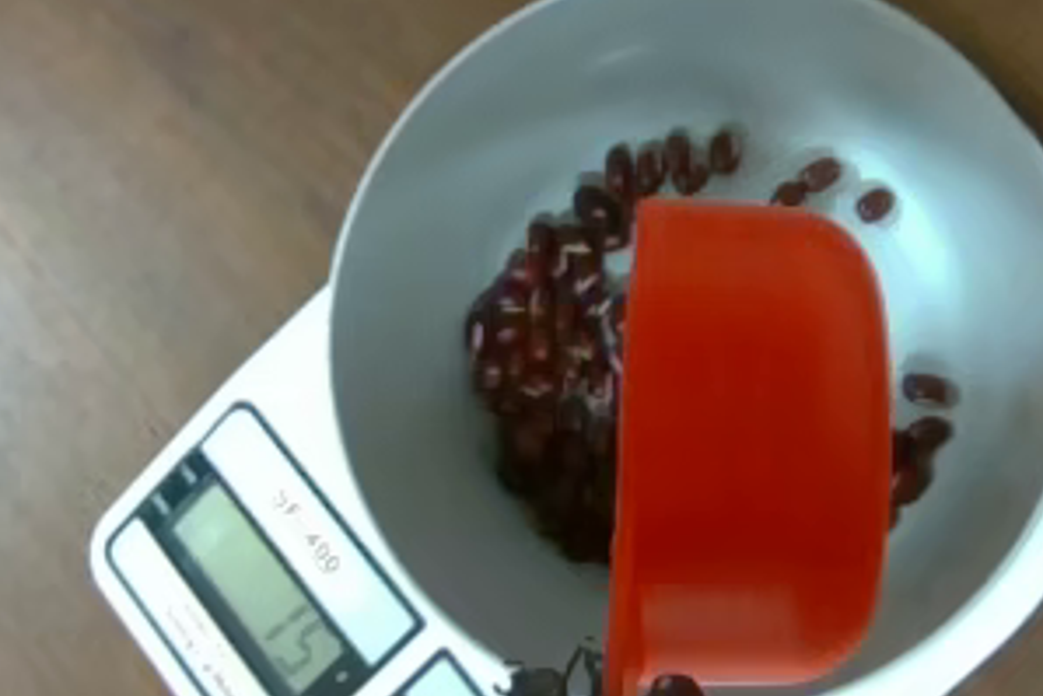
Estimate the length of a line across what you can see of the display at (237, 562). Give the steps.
Real size ≈ 5.0 cm
Edge pixels: (192, 500), (318, 672)
Size in the image = sqrt((318 - 192)^2 + (672 - 500)^2) = 213 px
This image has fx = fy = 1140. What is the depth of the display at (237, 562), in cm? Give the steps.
Distance from the camera = focal length * real size / size in the image = 1140 * 5.0 / 213 = 26.8 cm
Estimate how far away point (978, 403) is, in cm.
20.4
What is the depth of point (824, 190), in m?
0.22
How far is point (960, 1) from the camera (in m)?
0.26
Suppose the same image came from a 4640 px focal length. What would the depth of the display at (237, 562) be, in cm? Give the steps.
Distance from the camera = focal length * real size / size in the image = 4640 * 5.0 / 213 = 108.9 cm
